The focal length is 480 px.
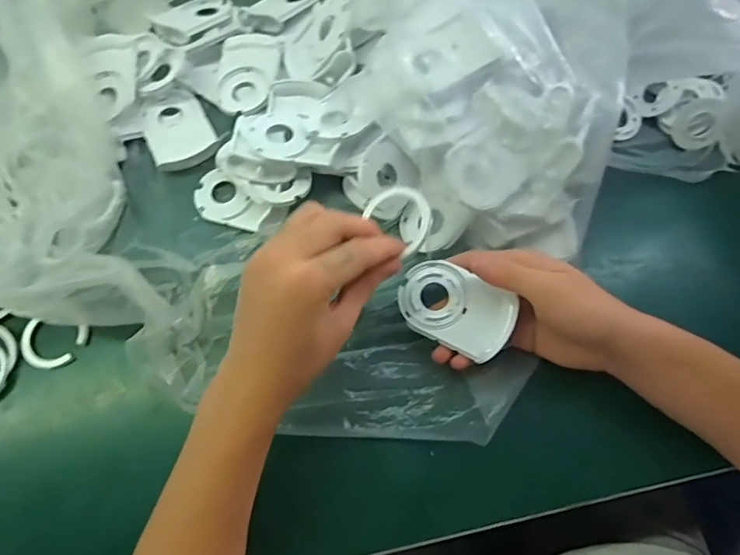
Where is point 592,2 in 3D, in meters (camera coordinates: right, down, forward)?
(0.185, -0.228, 0.400)

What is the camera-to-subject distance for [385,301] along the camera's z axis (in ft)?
1.29

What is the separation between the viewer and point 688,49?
0.38 meters

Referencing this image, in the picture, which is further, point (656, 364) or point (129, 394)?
point (129, 394)

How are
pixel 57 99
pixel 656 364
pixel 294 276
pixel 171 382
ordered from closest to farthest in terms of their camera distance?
pixel 294 276, pixel 656 364, pixel 171 382, pixel 57 99

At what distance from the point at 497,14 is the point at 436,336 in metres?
0.25

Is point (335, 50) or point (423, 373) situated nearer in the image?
point (423, 373)

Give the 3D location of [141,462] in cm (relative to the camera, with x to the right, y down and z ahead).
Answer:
(-17.8, 14.5, 37.6)

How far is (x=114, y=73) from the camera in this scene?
45.1cm

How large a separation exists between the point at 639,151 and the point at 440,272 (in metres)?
0.23

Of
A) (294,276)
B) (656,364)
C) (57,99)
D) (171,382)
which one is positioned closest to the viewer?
(294,276)

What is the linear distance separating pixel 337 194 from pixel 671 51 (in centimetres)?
29.8

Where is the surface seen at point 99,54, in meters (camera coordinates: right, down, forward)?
(-0.252, -0.209, 0.449)

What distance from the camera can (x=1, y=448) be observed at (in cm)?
36.8

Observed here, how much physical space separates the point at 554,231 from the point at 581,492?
228 millimetres

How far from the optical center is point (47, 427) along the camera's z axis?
0.37m

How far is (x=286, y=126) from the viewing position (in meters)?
0.42

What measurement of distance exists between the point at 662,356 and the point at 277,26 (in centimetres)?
45.0

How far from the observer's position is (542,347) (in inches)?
14.02

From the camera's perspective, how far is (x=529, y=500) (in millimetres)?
430

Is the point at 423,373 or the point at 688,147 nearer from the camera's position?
the point at 423,373

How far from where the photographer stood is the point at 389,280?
1.297 feet

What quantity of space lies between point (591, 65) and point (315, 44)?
24.2 cm
